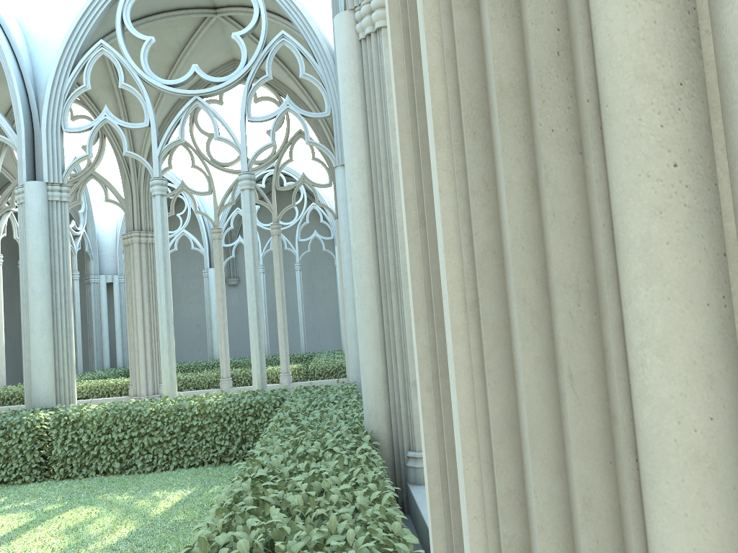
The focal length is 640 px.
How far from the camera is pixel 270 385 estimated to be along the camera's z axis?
538 inches

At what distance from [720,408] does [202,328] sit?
2657 cm

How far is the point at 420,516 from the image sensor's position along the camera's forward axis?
148 inches

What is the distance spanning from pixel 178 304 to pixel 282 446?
74.6ft

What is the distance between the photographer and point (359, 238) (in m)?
4.71

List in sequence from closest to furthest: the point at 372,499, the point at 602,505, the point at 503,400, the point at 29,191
the point at 602,505 → the point at 503,400 → the point at 372,499 → the point at 29,191

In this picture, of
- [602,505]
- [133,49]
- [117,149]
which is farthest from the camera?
[117,149]

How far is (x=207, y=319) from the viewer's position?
22105mm

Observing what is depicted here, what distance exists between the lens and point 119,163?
1393 centimetres

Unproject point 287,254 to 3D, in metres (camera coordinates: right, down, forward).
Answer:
(-3.41, -0.92, 26.63)

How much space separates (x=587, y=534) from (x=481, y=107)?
58 cm

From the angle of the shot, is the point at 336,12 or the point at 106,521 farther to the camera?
the point at 336,12

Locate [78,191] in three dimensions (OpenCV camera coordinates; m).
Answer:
(-6.30, -1.86, 13.89)

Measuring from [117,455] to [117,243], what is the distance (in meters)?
15.7

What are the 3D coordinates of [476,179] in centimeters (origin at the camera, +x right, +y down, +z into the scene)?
(15, -14, 89)

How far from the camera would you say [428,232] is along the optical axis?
130 cm

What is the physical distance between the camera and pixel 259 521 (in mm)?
2528

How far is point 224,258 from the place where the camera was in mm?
26478

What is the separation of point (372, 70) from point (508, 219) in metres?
4.12

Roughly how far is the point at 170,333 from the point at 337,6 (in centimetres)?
522

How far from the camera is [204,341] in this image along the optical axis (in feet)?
85.9

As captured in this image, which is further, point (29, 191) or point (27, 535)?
point (29, 191)
